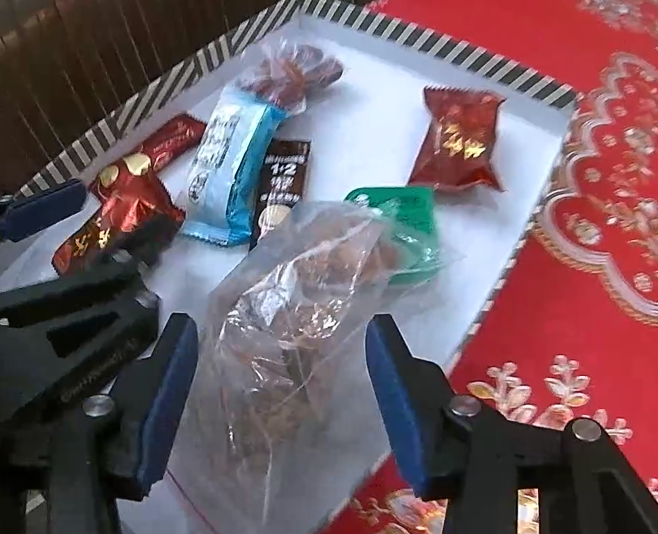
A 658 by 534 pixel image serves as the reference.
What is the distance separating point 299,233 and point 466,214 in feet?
0.32

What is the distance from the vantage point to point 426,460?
0.238ft

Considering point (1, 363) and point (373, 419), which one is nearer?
point (1, 363)

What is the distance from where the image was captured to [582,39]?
31.3 centimetres

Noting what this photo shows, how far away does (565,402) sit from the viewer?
0.17 m

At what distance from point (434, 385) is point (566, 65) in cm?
32.6

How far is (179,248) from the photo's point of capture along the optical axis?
0.695ft

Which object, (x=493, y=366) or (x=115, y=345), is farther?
(x=493, y=366)

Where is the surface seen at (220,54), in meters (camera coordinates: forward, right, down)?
(0.259, -0.072, -0.144)

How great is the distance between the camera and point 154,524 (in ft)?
0.47

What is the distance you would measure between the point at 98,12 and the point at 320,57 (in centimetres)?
29.0

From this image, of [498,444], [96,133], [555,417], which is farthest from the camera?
[96,133]

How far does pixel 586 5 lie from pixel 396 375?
49.1cm

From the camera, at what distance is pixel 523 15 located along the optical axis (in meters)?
0.33

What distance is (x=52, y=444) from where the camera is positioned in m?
0.06

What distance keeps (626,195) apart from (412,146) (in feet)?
0.47

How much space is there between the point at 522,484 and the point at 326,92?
0.839 feet

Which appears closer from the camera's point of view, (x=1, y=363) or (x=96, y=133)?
(x=1, y=363)

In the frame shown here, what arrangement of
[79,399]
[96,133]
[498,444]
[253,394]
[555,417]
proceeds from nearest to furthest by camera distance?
[498,444] → [79,399] → [253,394] → [555,417] → [96,133]

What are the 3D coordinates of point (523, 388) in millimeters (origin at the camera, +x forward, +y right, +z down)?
(171, 87, 56)

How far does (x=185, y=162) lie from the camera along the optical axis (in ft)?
0.79

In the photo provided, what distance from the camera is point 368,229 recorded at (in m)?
0.16

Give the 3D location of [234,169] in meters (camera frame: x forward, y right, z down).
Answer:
(0.202, -0.046, -0.047)
